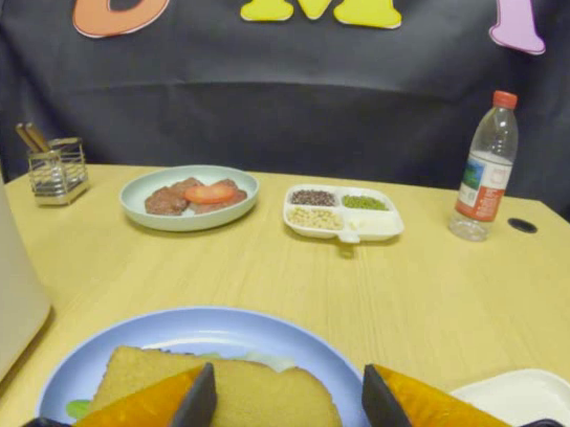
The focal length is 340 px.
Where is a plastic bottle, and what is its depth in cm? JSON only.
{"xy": [486, 164], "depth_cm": 38.6}
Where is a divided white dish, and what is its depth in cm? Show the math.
Location: (378, 227)
Edge pixels: (282, 210), (401, 218)
Span in pixels = √((401 − 282)² + (218 − 210)²) = 119 px
Real span ≈ 16.4 cm
Distance from the camera = focal length × real span / span in pixels = 340 × 16.4 / 119 = 46.9 cm
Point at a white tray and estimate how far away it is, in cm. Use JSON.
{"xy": [536, 395], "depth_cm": 17.1}
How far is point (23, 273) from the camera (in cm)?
18.7
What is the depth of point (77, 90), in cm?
61.4
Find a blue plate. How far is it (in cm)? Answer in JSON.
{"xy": [211, 333], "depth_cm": 22.5}
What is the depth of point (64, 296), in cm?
25.7
